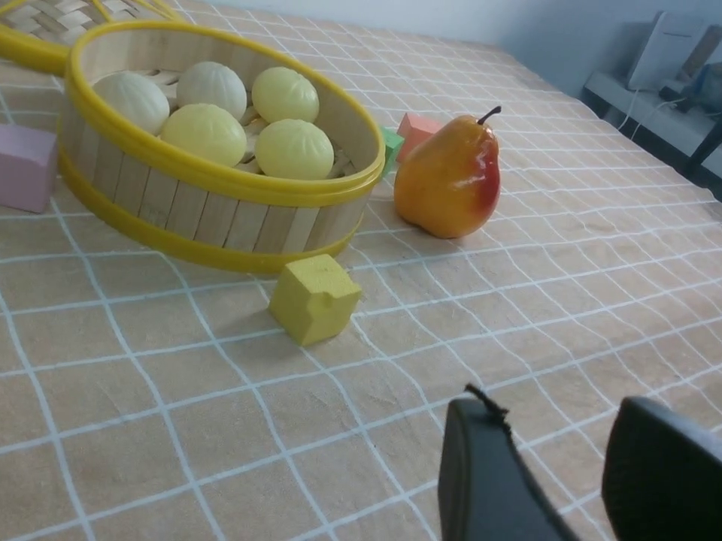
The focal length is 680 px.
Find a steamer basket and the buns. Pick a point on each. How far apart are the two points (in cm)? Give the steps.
Steamer basket: at (210, 219), depth ≈ 39.9 cm
Buns: at (203, 133), depth ≈ 42.2 cm
Offset in the image plane ≈ 5.6 cm
Depth offset = 42.2 - 39.9 = 2.3 cm
Distance = √(offset in the image plane² + depth offset²) = √(5.6² + 2.3²) = 6.1 cm
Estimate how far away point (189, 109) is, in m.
0.434
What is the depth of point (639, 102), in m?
1.339
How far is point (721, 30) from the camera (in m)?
1.515
